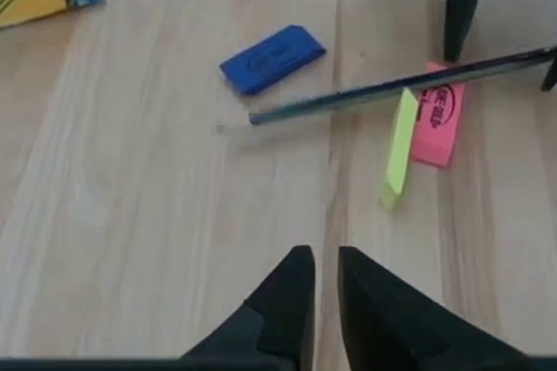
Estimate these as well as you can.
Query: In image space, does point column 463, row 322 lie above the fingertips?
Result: no
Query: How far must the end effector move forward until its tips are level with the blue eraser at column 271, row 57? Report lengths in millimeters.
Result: 125
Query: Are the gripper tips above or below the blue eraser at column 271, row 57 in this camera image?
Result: below
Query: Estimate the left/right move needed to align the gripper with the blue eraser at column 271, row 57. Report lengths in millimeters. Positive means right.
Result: -17
